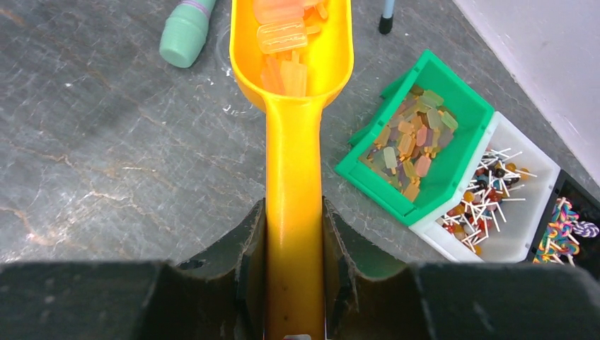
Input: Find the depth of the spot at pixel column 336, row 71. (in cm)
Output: 15.2cm.
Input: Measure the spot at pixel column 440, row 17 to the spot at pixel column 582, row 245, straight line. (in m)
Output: 0.400m.
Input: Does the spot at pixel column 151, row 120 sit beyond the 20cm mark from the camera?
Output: Yes.
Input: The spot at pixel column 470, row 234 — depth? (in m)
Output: 0.408m.
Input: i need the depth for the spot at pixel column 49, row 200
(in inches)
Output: 12.1in.
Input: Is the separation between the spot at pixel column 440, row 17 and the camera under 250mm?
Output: No.
